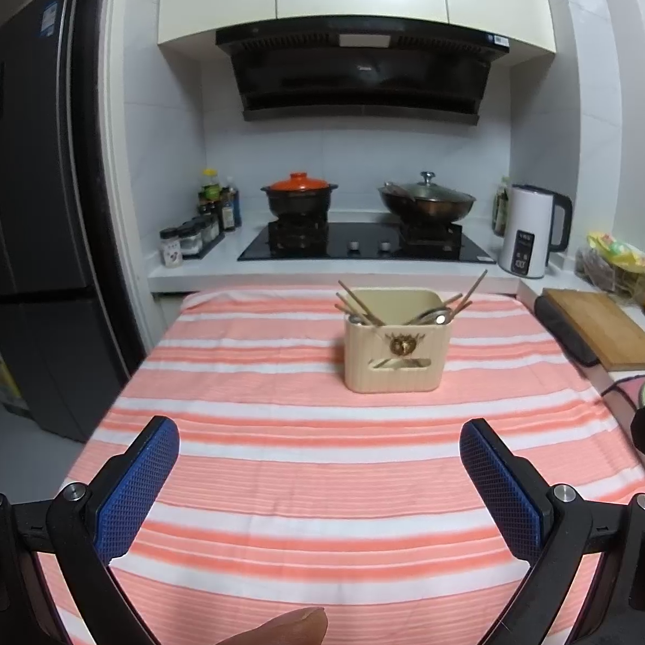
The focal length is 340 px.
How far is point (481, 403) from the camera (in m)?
0.483
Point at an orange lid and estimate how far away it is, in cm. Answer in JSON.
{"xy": [300, 180], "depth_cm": 99.4}
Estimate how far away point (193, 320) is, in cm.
74.7
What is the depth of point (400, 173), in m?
1.220
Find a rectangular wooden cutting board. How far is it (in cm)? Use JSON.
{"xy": [594, 314], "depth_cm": 56.0}
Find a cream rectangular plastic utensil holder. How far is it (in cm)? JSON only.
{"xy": [391, 358], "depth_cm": 49.0}
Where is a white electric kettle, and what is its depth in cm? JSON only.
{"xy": [527, 247], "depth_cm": 74.5}
